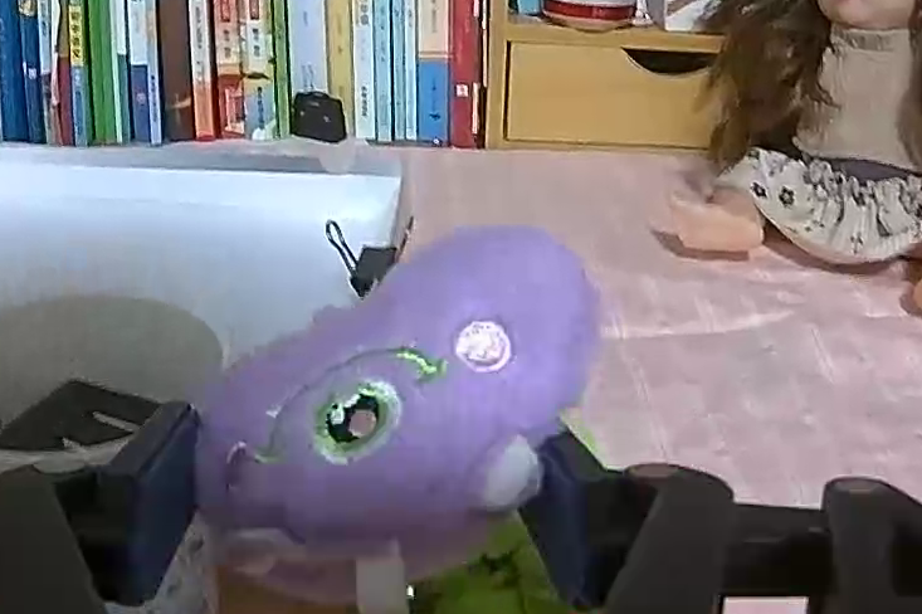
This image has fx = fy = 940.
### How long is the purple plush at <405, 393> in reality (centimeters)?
6.5 cm

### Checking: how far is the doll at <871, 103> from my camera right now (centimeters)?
45.8 cm

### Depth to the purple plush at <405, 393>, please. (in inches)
5.0 in

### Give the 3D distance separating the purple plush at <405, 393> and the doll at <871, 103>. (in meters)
0.438 m

